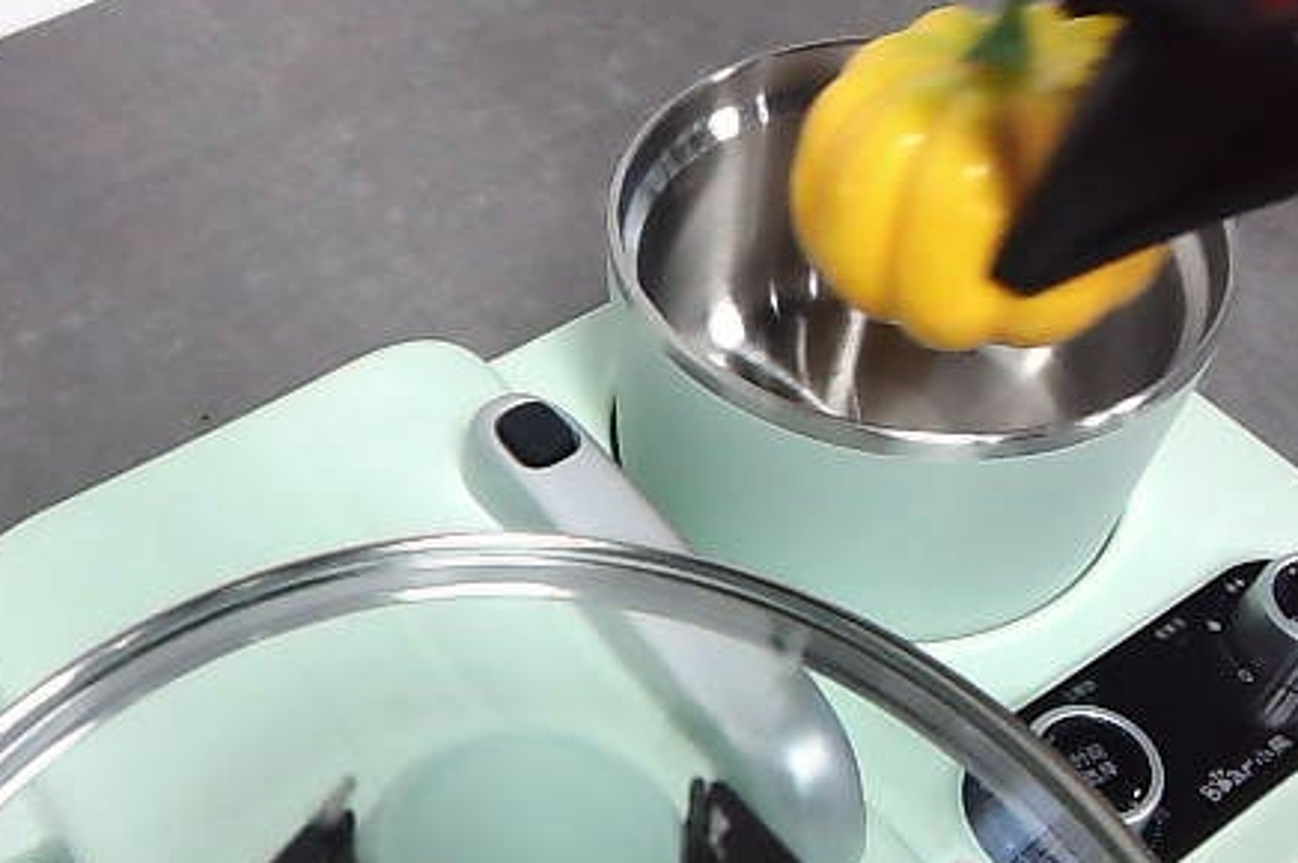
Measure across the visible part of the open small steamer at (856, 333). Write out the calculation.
Real size ≈ 15.2 cm
Opposite edges: (607, 207), (1138, 477)
Size in the image = sqrt((1138 - 607)^2 + (477 - 207)^2) = 596 px
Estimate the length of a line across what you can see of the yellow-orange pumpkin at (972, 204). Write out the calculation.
Real size ≈ 8.2 cm
Opposite edges: (932, 12), (1002, 344)
Size in the image = sqrt((1002 - 932)^2 + (344 - 12)^2) = 339 px
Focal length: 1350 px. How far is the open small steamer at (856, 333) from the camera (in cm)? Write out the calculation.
Depth = focal length * real size / size in the image = 1350 * 15.2 / 596 = 34.4 cm
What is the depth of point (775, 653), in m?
0.184
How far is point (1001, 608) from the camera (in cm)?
36.7
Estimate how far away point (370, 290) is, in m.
0.550
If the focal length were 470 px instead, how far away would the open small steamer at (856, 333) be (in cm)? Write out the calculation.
Depth = focal length * real size / size in the image = 470 * 15.2 / 596 = 12.0 cm
